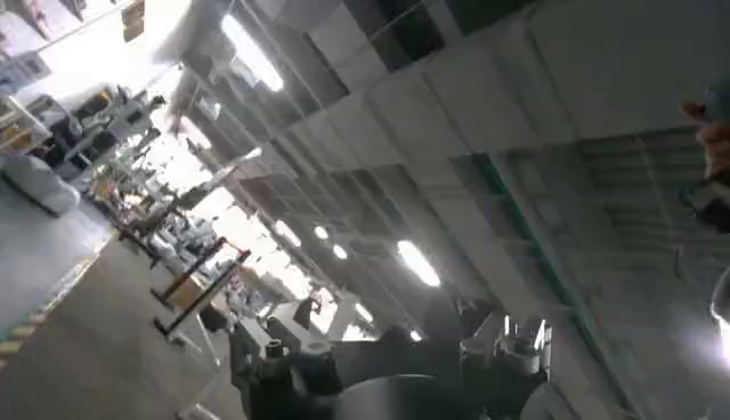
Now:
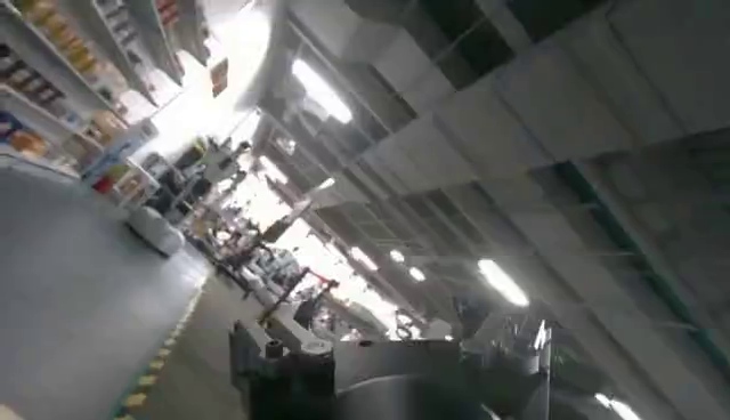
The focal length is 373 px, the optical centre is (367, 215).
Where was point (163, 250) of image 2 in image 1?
[50, 207]
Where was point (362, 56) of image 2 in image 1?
[298, 23]
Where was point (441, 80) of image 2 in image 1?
[376, 59]
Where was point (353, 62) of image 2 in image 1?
[287, 27]
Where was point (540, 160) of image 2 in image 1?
[459, 150]
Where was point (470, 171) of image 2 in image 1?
[396, 154]
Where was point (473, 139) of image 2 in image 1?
[401, 123]
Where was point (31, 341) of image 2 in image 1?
out of view
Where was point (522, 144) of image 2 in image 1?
[445, 132]
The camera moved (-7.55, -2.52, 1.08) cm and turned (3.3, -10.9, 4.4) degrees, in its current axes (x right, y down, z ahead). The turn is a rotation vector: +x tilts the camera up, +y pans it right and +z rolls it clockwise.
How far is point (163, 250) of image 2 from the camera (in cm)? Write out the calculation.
Same point in image 1: (50, 207)
Lens distortion: small
Without the rotation = (50, 207) rotated by (-3.3, 10.9, -4.4) degrees = (157, 247)
Disparity in x = 157 - 163 = -6 px, too small to triangulate
Depth by eye ≈ 375.8 cm
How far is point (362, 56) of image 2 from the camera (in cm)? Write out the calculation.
Same point in image 1: (298, 23)
Lens distortion: small
Without the rotation = (298, 23) rotated by (-3.3, 10.9, -4.4) degrees = (358, 56)
Disparity in x = 358 - 362 = -4 px, too small to triangulate
Depth by eye ≈ 529.5 cm
